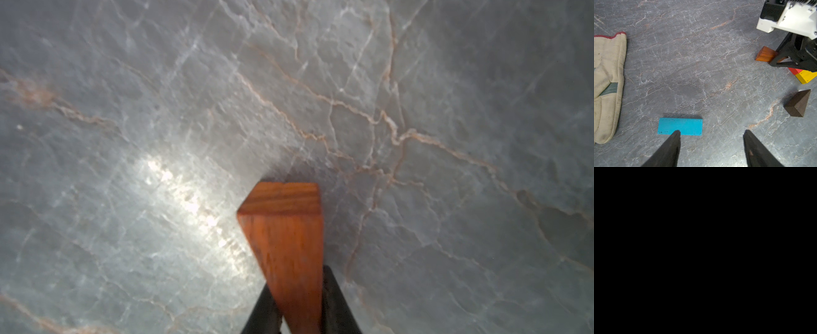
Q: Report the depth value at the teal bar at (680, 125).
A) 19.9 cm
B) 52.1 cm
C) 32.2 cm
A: A
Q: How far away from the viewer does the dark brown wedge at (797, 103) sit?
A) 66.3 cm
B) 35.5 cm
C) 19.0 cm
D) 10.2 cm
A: C
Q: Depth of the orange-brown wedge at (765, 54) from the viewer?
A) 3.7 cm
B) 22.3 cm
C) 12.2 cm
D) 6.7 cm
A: B
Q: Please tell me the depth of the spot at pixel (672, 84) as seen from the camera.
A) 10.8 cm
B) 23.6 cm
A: B
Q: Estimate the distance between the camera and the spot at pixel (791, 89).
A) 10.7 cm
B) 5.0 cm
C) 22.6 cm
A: C
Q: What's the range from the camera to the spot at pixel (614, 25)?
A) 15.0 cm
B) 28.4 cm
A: B
